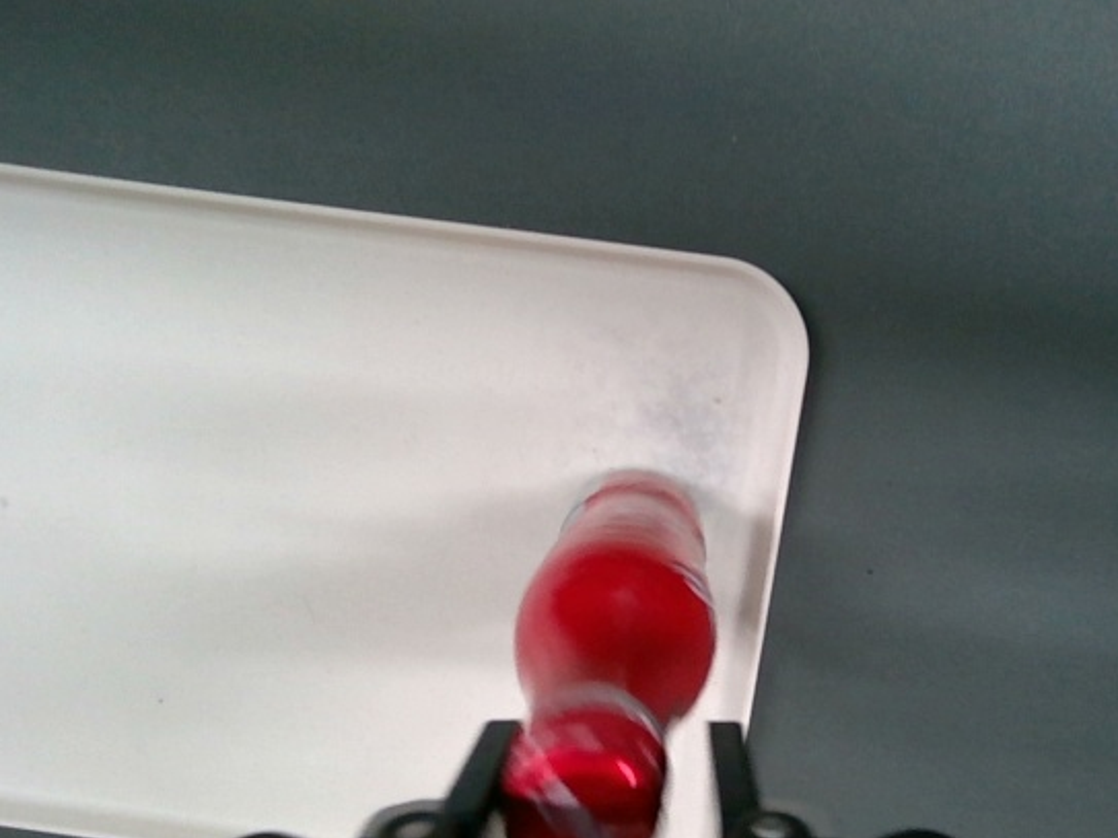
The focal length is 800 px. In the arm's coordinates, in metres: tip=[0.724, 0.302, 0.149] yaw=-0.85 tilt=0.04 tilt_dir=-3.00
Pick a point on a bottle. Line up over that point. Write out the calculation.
Bottle: pixel (616, 616)
Going straight down, the gripper lands at: (602, 765)
Offset right in the picture ≈ 0.001 m
Offset up in the picture ≈ 0.021 m
Picture right, in the arm's axes = (cos(yaw), sin(yaw)) = (cos(-0.85), sin(-0.85)) = (0.660, -0.751)
Picture up, in the arm's axes = (-sin(yaw), cos(yaw)) = (0.751, 0.660)
Move = offset right · picture right + offset up · picture up = 0.001 · (0.660, -0.751) + 0.021 · (0.751, 0.660) = (0.016, 0.013) m
Goal = tip + move = (0.724, 0.302) + (0.016, 0.013) = (0.740, 0.315) m
Distance to move = √(0.016² + 0.013²) = 0.021 m
Lined up already (within 0.02 m)? 0.021 ≥ 0.02, so no
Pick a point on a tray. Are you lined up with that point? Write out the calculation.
Tray: pixel (297, 439)
Going straight down, the gripper lands at: (602, 765)
Offset right in the picture ≈ -0.132 m
Offset up in the picture ≈ 0.050 m
Picture right, in the arm's axes = (cos(yaw), sin(yaw)) = (cos(-0.85), sin(-0.85)) = (0.660, -0.751)
Picture up, in the arm's axes = (-sin(yaw), cos(yaw)) = (0.751, 0.660)
Move = offset right · picture right + offset up · picture up = -0.132 · (0.660, -0.751) + 0.050 · (0.751, 0.660) = (-0.050, 0.132) m
Goal = tip + move = (0.724, 0.302) + (-0.050, 0.132) = (0.674, 0.434) m
Distance to move = √((-0.050)² + 0.132²) = 0.141 m
Lined up (within 0.02 m)? 0.141 ≥ 0.02, so no
